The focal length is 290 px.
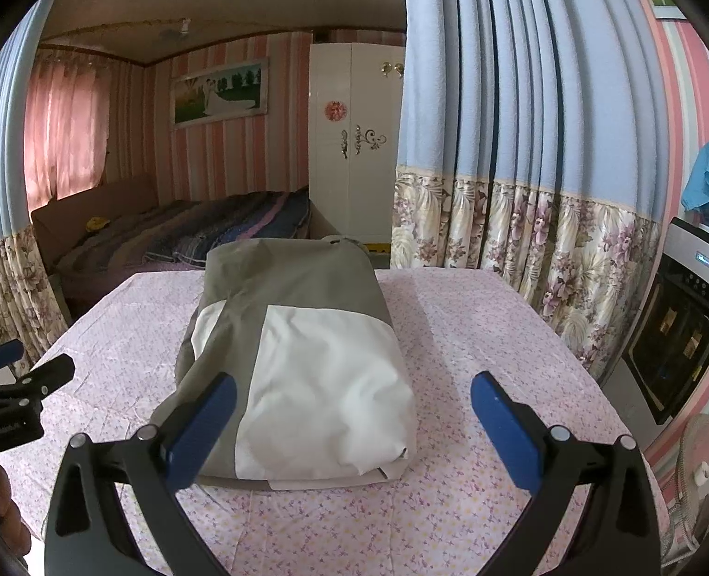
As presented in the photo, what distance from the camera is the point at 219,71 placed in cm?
231.9

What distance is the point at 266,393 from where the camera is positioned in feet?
0.756

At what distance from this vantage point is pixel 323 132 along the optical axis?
91.95 inches

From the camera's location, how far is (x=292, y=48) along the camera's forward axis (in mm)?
2287

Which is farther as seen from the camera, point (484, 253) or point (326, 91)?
point (326, 91)

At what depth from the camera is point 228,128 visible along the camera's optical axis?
2.698m

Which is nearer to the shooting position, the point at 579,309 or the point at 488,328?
the point at 488,328

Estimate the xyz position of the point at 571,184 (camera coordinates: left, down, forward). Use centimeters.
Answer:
(-54.9, -26.1, 52.9)

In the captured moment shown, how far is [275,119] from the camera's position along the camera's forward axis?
270.1 centimetres

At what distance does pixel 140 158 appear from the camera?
2.566 metres

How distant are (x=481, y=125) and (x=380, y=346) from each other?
57.0cm

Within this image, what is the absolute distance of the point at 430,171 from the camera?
0.568 m

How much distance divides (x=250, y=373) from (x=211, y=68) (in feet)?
12.200

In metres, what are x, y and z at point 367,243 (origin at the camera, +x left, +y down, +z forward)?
(-0.132, -0.443, 2.816)

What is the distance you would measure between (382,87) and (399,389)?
2738 mm

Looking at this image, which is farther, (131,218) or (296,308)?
(131,218)

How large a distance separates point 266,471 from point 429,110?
0.661 metres
